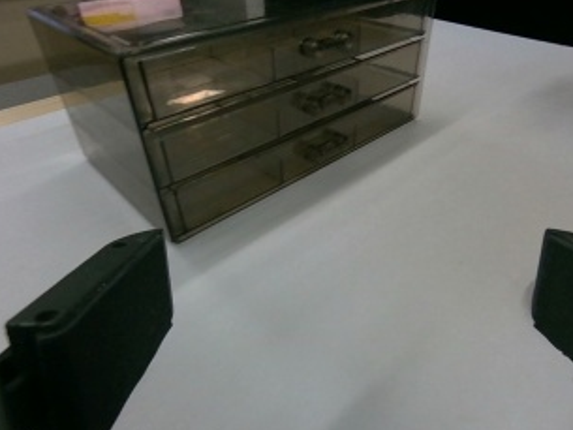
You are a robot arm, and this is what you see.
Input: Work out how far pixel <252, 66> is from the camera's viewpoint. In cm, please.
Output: 21.7 cm
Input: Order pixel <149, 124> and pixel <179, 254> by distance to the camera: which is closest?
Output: Pixel <149, 124>
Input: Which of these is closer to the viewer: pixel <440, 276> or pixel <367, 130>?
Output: Pixel <440, 276>
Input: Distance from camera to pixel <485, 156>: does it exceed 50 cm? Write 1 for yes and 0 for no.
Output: 0
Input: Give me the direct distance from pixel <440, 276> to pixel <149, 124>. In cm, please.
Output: 16.1 cm
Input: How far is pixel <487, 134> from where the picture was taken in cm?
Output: 32.5 cm
